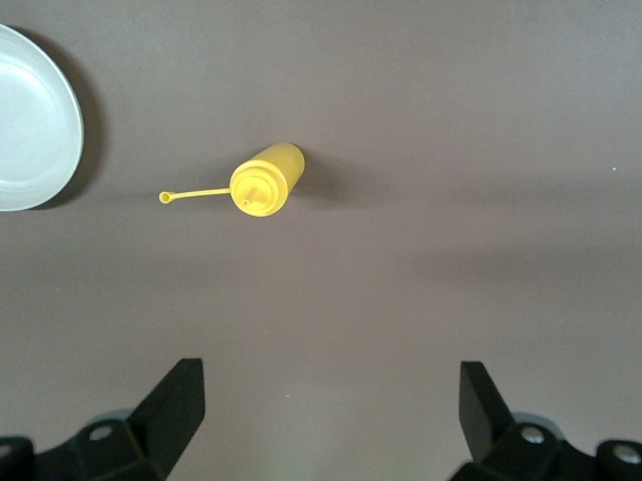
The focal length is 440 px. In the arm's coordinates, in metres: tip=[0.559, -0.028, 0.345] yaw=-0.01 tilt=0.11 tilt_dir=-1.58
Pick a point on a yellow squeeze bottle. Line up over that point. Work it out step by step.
Yellow squeeze bottle: pixel (262, 182)
Going straight down, the gripper lands at: (351, 195)
Error right in the picture: about -0.067 m
Error up in the picture: about 0.040 m
Picture right, in the arm's axes = (cos(yaw), sin(yaw)) = (cos(-0.01), sin(-0.01)) = (1.000, -0.010)
Picture up, in the arm's axes = (-sin(yaw), cos(yaw)) = (0.010, 1.000)
Move = error right * picture right + error up * picture up = -0.067 * (1.000, -0.010) + 0.040 * (0.010, 1.000) = (-0.067, 0.041) m
Goal = tip + move = (0.559, -0.028) + (-0.067, 0.041) = (0.492, 0.013) m
Length of the move = sqrt((-0.067)^2 + 0.041^2) = 0.079 m
Lined up before moving (within 0.02 m)? 0.079 >= 0.02, so no
